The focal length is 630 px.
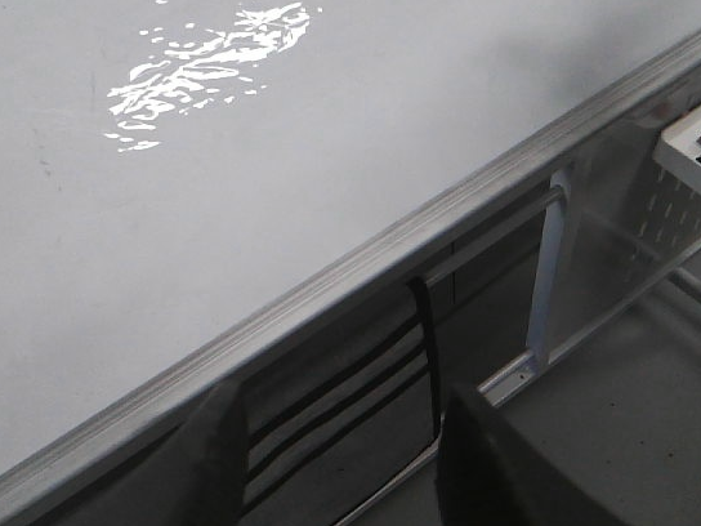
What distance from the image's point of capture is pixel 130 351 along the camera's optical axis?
0.295 metres

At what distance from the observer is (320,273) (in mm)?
325

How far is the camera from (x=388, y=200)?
1.086ft

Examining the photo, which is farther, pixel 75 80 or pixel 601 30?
pixel 601 30

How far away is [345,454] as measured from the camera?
0.540m

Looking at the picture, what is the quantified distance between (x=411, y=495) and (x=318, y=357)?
73.1 centimetres

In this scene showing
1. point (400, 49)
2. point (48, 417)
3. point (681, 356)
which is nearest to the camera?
point (48, 417)

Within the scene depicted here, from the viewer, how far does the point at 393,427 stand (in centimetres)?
56.6

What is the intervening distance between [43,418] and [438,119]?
9.38 inches

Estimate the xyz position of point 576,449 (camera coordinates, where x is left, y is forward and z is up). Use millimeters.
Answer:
(-378, 1083, -311)

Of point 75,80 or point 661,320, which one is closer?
point 75,80

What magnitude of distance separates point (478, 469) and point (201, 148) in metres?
0.232

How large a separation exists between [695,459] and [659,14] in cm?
90.2

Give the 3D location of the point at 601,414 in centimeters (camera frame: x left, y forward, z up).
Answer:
(-43.0, 111.1, -26.0)

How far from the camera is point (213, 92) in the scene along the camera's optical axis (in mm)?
288

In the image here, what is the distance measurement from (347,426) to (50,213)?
0.303 m

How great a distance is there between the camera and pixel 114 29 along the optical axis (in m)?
0.267

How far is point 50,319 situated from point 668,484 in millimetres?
1038

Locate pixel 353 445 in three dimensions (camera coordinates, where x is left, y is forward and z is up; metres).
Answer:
(-0.003, 0.539, -0.153)

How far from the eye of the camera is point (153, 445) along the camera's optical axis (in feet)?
1.059

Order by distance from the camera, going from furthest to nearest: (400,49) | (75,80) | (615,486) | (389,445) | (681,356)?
(681,356), (615,486), (389,445), (400,49), (75,80)

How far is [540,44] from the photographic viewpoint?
34.7 cm

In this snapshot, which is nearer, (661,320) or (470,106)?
(470,106)
